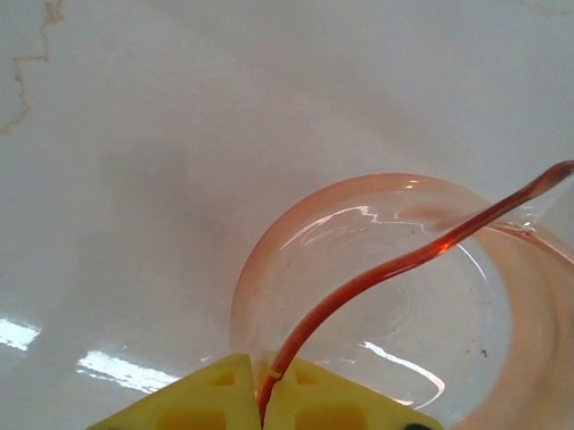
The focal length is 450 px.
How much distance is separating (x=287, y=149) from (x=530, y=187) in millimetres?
121

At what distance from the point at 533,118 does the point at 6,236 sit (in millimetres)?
226

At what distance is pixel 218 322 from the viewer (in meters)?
0.176

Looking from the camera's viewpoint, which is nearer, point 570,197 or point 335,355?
point 335,355

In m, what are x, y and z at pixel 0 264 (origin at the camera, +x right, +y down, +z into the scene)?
(-0.101, 0.017, 0.150)

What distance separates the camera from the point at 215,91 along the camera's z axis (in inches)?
6.58

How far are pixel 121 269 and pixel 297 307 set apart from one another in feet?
0.229

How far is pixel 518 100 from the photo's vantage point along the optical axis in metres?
0.208

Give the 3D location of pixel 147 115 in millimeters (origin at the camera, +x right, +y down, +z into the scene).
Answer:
(-51, -36, 160)

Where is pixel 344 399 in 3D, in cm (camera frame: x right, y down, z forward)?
(0.9, 3.0, 7.3)

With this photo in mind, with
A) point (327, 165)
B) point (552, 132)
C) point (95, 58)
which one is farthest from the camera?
point (552, 132)

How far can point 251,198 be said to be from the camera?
0.575 feet

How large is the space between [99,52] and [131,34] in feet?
0.043

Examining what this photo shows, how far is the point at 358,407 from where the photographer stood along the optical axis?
0.232 feet

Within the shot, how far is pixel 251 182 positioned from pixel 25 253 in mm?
86

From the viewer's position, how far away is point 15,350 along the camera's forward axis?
0.154m

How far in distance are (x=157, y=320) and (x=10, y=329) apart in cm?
5.2

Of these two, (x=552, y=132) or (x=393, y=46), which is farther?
(x=552, y=132)

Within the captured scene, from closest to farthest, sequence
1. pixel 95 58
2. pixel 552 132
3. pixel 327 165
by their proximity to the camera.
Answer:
pixel 95 58 → pixel 327 165 → pixel 552 132

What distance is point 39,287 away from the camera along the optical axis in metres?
0.155

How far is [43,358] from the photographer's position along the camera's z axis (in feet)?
0.517

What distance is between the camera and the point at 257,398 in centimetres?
7.2

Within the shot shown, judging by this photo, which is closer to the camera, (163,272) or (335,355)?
(163,272)
